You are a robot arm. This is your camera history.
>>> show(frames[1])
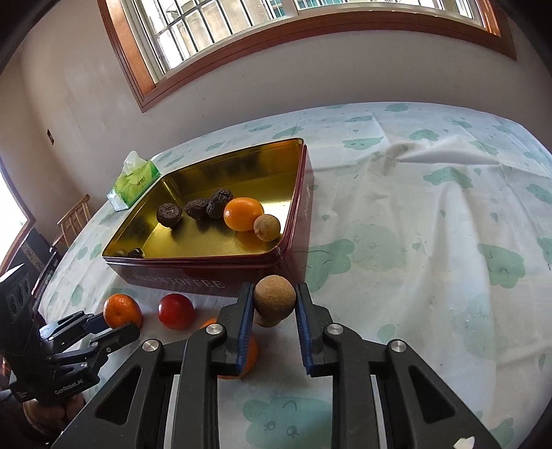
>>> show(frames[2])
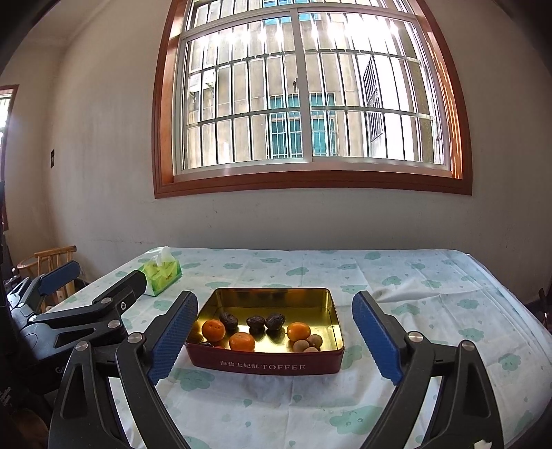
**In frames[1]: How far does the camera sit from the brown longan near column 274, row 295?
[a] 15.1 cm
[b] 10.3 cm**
[b] 10.3 cm

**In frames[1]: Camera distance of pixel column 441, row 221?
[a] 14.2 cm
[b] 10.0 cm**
[a] 14.2 cm

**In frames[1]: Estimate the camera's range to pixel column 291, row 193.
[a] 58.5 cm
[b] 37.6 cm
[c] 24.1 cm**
[c] 24.1 cm

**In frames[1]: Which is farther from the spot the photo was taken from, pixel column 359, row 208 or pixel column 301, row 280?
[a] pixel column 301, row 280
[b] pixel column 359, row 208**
[b] pixel column 359, row 208

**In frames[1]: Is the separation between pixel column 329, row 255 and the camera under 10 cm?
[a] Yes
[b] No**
[b] No

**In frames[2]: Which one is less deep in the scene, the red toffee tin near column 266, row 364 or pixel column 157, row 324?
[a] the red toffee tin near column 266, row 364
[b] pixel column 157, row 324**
[b] pixel column 157, row 324

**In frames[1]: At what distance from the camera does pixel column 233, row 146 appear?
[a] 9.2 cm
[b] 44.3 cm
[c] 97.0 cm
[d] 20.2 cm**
[b] 44.3 cm

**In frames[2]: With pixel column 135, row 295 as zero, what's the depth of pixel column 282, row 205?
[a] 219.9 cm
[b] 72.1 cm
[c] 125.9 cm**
[b] 72.1 cm

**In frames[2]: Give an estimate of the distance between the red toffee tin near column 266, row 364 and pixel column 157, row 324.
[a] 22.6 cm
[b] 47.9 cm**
[a] 22.6 cm

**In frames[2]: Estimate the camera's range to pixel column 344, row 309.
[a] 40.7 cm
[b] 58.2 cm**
[a] 40.7 cm

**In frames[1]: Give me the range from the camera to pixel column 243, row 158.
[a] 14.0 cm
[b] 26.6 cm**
[b] 26.6 cm

